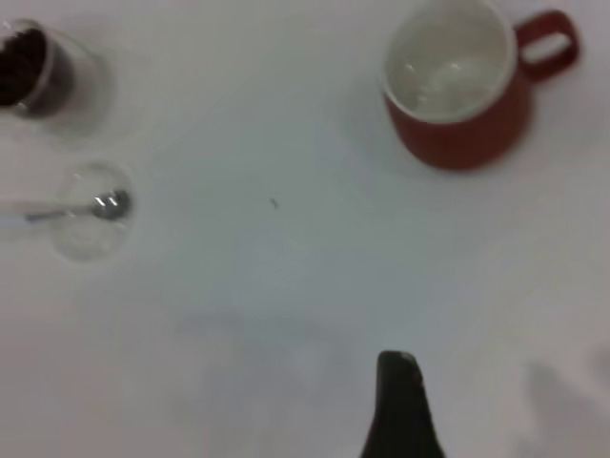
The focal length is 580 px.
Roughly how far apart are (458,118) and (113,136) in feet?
1.078

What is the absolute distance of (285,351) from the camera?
437 mm

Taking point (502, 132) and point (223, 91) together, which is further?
point (223, 91)

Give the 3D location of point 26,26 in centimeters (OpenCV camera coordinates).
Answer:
(-23.5, -17.9, 50.4)

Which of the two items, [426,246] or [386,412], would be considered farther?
[426,246]

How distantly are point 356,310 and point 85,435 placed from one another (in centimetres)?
25.8

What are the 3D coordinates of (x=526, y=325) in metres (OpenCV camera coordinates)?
(0.148, 0.060, 0.380)

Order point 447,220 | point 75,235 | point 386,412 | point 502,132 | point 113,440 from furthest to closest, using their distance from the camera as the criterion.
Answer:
point 75,235 > point 113,440 > point 447,220 > point 502,132 > point 386,412

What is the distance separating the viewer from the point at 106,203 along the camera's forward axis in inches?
20.68

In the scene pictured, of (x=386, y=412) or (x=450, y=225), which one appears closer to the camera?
(x=386, y=412)

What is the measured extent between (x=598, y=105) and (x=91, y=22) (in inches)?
17.93

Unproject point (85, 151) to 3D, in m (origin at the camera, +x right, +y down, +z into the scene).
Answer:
(-0.200, -0.077, 0.545)

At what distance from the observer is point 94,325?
1.663 feet

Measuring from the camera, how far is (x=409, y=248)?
417 millimetres

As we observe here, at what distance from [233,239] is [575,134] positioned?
26.0cm

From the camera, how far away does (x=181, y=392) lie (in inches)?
18.30

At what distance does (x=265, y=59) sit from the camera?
19.24 inches

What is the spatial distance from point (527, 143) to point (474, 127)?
0.230 feet

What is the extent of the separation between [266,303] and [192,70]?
8.70 inches

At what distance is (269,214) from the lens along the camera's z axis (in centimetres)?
46.2

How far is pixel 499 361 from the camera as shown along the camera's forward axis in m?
0.383

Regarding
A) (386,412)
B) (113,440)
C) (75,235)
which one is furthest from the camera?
(75,235)

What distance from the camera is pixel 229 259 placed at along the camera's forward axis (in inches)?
18.47
